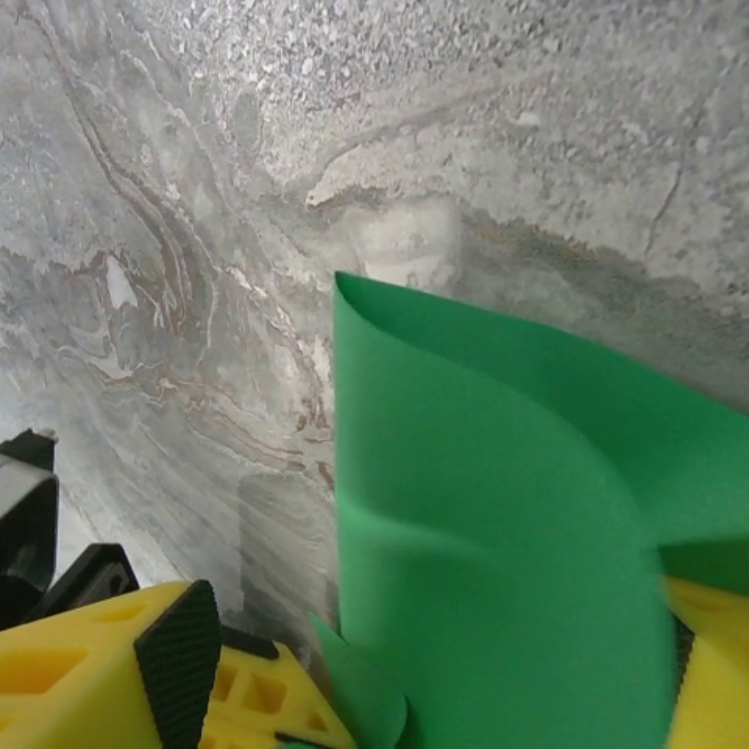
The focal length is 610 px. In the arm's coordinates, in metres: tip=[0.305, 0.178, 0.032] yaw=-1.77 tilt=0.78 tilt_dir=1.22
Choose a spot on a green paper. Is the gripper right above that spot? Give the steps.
Green paper: at (521, 464)
Where the gripper would land: (488, 552)
Error right in the picture ~ 0.006 m
Error up in the picture ~ 0.020 m
Picture right, in the arm's axes = (cos(yaw), sin(yaw)) = (cos(-1.77), sin(-1.77)) = (-0.198, -0.980)
Picture up, in the arm's axes = (-sin(yaw), cos(yaw)) = (0.980, -0.198)
Move = error right * picture right + error up * picture up = 0.006 * (-0.198, -0.980) + 0.020 * (0.980, -0.198) = (0.018, -0.010) m
Goal = tip + move = (0.305, 0.178) + (0.018, -0.010) = (0.323, 0.168) m
Distance to move = sqrt(0.018**2 + (-0.010)**2) = 0.021 m
Lined up (within 0.02 m)? 0.021 >= 0.02, so no
